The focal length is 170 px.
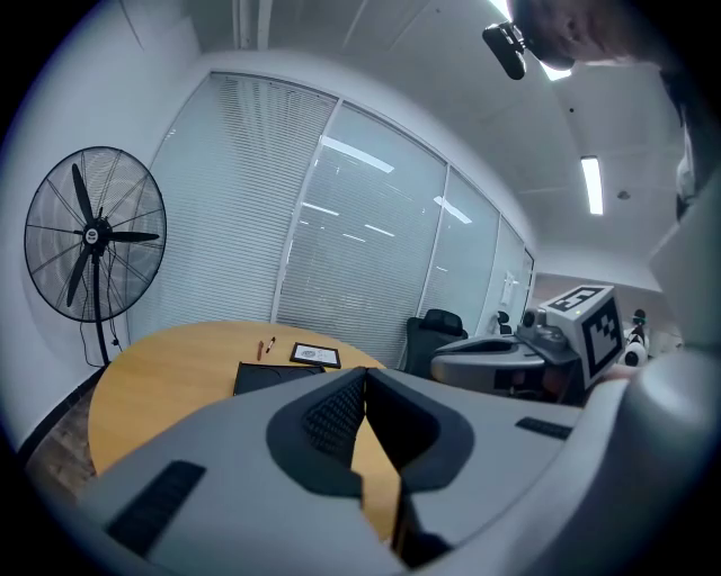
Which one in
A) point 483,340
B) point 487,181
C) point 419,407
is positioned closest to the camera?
point 419,407

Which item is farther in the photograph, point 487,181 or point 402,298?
point 487,181

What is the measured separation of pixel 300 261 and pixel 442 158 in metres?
1.515

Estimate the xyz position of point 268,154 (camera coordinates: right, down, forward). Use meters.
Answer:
(-0.559, -0.791, 0.786)

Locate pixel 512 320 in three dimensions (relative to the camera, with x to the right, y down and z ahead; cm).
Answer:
(251.0, 56.0, 229.0)

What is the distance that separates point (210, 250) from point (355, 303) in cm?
95.9

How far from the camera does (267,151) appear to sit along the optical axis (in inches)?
30.66

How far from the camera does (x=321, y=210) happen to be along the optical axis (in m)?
0.977

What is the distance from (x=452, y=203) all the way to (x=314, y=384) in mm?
1745

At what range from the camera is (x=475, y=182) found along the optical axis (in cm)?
147.1

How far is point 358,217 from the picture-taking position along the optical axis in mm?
1071

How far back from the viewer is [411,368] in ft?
3.697

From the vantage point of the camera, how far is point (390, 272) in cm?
122.5

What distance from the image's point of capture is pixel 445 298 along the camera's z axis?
1492 millimetres

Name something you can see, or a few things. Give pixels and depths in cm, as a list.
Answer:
- box [270,375]: 38.9 cm

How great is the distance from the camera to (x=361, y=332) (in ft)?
3.984

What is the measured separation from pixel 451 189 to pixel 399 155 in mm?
598

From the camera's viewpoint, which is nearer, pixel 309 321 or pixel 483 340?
pixel 483 340
